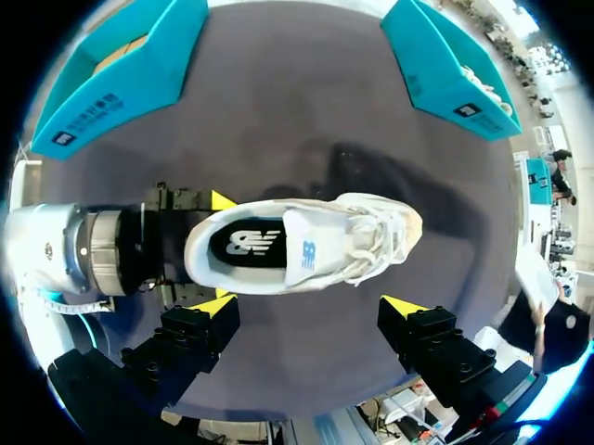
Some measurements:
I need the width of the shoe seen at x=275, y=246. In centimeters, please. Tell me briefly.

The shoe seen at x=275, y=246 has a width of 7.7 centimetres.

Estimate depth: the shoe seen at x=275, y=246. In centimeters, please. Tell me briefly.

The depth of the shoe seen at x=275, y=246 is 21.7 centimetres.

